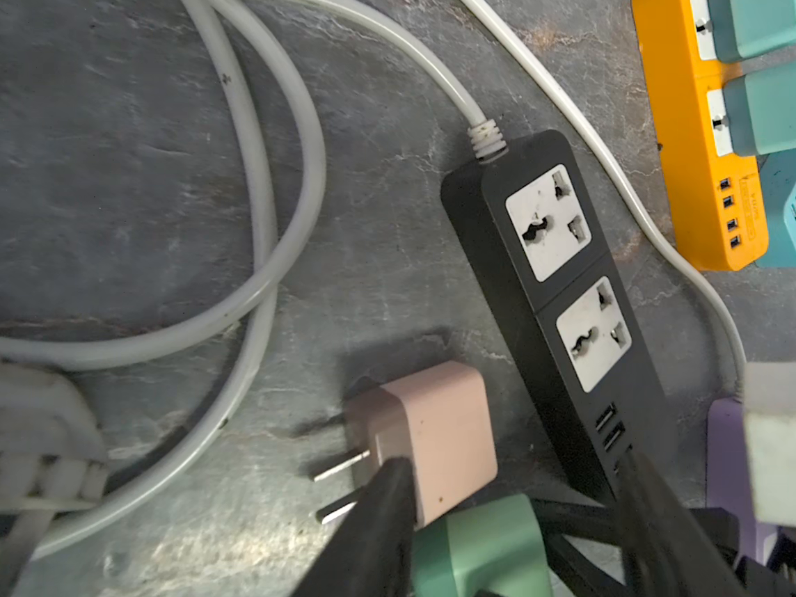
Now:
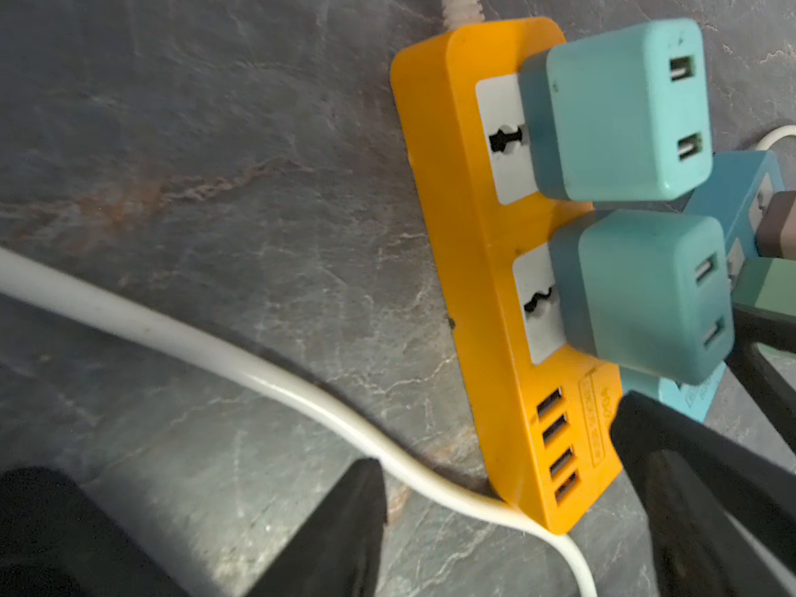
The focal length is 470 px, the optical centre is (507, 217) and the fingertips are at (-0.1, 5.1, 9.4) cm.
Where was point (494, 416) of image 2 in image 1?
[687, 197]
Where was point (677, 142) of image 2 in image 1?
out of view
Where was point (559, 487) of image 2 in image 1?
[732, 240]
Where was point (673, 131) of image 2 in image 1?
out of view
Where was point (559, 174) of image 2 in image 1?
[734, 42]
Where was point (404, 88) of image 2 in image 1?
[640, 7]
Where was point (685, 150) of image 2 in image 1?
out of view
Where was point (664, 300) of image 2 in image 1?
out of view
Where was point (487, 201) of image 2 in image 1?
[695, 56]
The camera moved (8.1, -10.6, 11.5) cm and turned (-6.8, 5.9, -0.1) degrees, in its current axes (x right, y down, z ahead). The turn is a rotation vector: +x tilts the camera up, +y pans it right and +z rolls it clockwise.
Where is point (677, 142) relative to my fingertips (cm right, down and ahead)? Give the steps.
In image 1: out of view, so can't triangulate
Depth ≈ 11.4 cm
Right of the camera = (x − centre x) × depth ÷ focal length = (677 − 507) × 11.4 ÷ 470 = 4.1 cm
Down from the camera = (y − centre y) × depth ÷ focal length = (142 − 217) × 11.4 ÷ 470 = -1.8 cm
From the fingertips = (right, down, depth) − fingertips = (4.1, -1.8, 11.4) − (-0.1, 5.1, 9.4) = (4.2, -6.9, 2.0) cm
If I closed now, would that point be between the fingertips? no
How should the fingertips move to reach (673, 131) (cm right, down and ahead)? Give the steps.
In image 1: out of view, so can't triangulate
Depth ≈ 11.3 cm
Right of the camera ≈ 4.0 cm
Down from the camera ≈ -1.9 cm
From the fingertips = (right, down, depth) − fingertips = (4.0, -1.9, 11.3) − (-0.1, 5.1, 9.4) = (4.1, -7.0, 1.9) cm
If I closed now, would that point be between the fingertips? no
